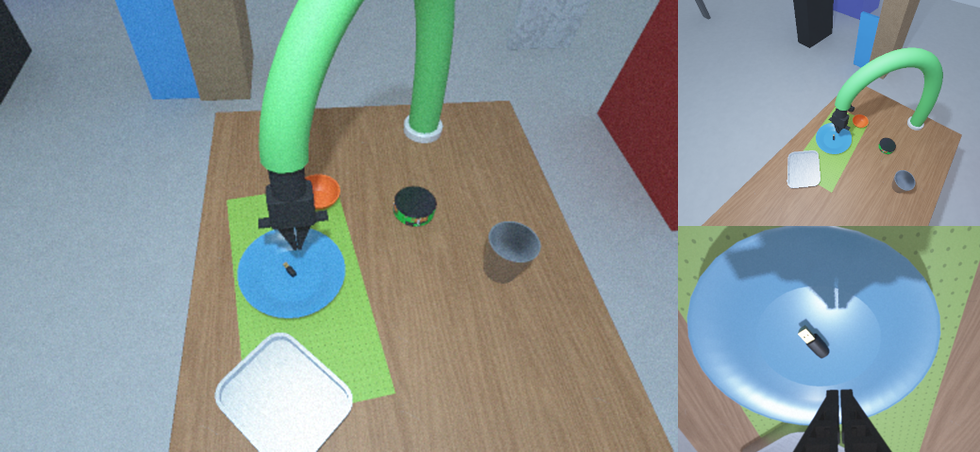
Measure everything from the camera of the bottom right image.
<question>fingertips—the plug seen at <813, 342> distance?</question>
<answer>5.8 cm.</answer>
